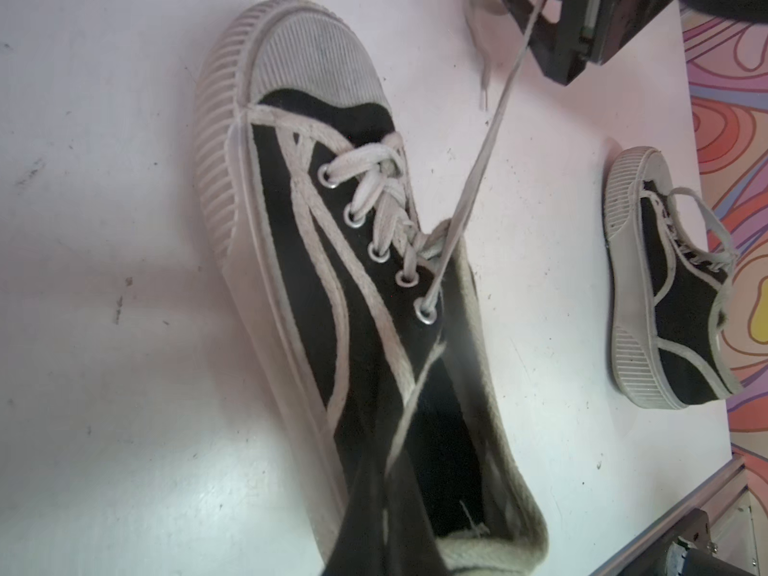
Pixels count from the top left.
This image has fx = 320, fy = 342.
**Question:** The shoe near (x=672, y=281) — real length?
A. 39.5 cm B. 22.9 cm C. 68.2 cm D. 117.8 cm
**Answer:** B

